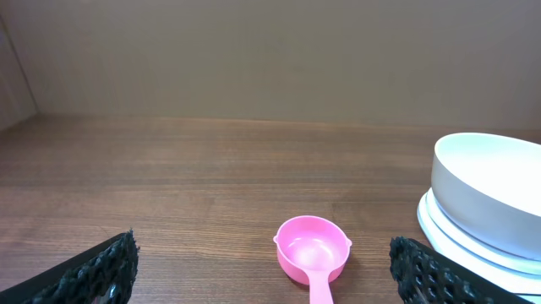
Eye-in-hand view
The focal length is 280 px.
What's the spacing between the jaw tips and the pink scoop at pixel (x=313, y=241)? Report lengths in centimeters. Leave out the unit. 22.9
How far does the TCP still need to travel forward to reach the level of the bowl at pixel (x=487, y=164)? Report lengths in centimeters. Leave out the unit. 23.9
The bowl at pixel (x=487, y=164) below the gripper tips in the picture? no
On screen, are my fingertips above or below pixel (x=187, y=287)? above
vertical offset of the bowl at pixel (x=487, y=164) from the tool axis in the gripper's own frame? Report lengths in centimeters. down 9.6
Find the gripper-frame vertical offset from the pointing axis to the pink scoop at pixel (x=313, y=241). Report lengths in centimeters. down 15.4
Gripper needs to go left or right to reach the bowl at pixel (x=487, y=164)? right
